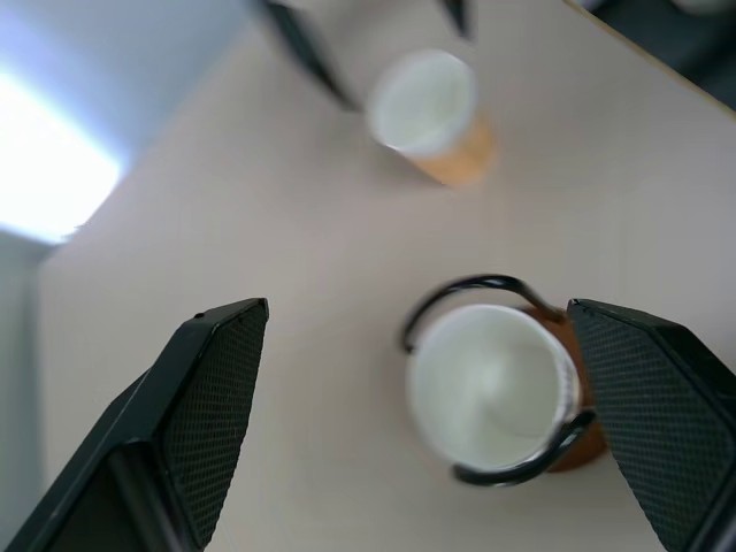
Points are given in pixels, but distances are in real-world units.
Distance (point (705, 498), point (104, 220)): 78.0 cm
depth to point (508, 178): 33.4 cm
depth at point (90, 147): 73.5 cm
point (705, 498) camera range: 6.3 cm
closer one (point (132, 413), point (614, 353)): point (132, 413)
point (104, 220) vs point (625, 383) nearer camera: point (625, 383)
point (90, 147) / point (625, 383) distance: 85.6 cm
